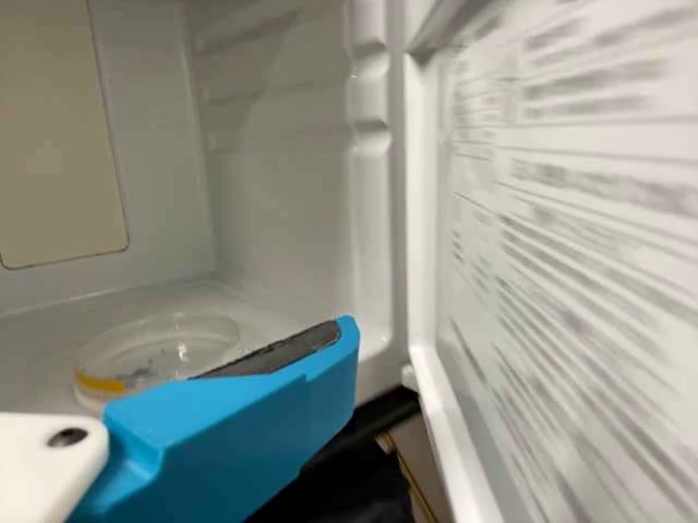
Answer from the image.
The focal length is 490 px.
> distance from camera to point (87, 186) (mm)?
Approximately 370 mm.
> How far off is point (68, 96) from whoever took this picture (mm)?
Approximately 350 mm.
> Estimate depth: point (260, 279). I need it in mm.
Approximately 379 mm.
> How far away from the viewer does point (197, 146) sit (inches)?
Approximately 15.8 in.
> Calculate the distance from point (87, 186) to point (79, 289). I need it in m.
Approximately 0.079 m.
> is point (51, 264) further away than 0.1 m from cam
Yep.
